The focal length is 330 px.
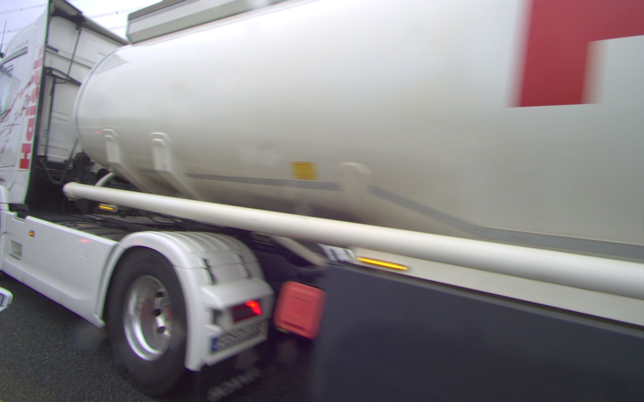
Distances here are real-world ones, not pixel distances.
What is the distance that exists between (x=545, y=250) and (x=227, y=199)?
7.10 feet

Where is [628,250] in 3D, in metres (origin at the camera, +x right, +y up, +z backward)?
(1.13, -0.14, -1.23)

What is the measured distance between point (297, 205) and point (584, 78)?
1.69 meters

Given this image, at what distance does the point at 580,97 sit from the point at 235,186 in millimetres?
2151

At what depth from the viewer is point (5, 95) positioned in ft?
15.5

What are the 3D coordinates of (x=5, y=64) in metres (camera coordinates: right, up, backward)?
(-4.44, 1.95, -4.61)

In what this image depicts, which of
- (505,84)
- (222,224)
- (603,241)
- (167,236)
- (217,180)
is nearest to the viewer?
(505,84)

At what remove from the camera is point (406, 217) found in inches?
70.0

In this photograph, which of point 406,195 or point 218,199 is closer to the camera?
point 406,195

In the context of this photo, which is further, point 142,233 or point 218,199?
point 142,233

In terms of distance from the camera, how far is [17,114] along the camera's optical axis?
4.53 meters

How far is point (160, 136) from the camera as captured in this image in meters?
2.65

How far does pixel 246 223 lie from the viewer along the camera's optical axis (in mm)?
2094

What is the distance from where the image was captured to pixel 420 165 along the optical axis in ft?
4.95

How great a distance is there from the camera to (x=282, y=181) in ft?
7.18

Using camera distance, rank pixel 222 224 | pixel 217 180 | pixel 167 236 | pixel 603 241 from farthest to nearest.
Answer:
pixel 167 236
pixel 217 180
pixel 222 224
pixel 603 241

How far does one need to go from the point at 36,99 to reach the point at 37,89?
13 cm

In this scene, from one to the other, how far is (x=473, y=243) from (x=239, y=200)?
193 cm

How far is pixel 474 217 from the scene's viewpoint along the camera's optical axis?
156 centimetres

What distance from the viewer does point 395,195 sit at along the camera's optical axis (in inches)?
66.2

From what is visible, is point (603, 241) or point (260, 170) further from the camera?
point (260, 170)

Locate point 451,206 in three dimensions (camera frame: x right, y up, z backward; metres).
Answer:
(0.60, 0.01, -1.55)

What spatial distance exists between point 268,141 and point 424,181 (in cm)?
104
